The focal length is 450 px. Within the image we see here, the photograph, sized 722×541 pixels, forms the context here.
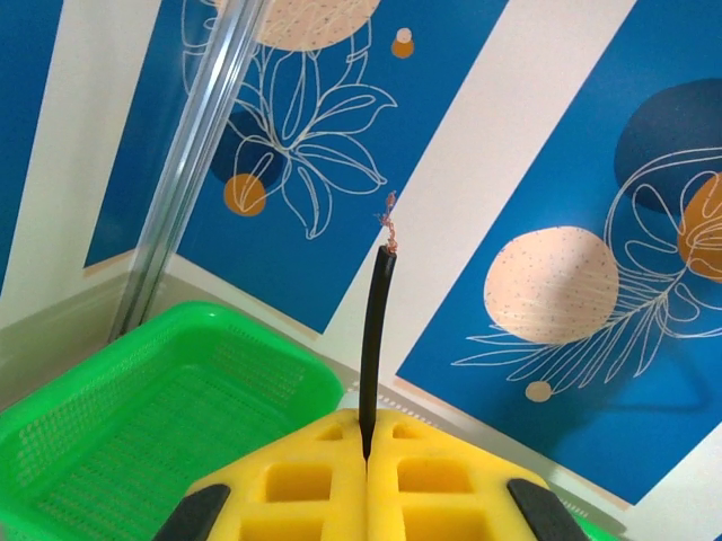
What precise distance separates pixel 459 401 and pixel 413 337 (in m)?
0.124

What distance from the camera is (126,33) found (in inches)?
15.71

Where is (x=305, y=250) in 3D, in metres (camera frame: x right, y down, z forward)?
(-0.080, -0.027, 0.628)

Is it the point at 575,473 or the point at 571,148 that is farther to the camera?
the point at 575,473

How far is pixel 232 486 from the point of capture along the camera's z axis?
64mm

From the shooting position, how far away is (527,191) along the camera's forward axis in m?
0.558

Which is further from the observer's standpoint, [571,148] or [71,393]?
[571,148]

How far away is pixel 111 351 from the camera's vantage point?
18.76 inches

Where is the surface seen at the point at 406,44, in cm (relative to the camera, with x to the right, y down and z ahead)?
(5.4, -27.1, 53.0)

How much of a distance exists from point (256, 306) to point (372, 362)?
1.991ft

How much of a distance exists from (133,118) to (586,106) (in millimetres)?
512

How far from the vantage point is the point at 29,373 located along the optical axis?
533mm

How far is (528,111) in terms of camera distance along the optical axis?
53.1cm

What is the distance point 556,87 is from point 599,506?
616 millimetres

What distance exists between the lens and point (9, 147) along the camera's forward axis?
347 millimetres

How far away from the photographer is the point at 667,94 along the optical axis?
0.504 metres

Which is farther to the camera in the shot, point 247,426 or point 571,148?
point 247,426

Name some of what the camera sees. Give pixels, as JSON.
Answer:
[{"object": "black wire", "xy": [372, 339]}]
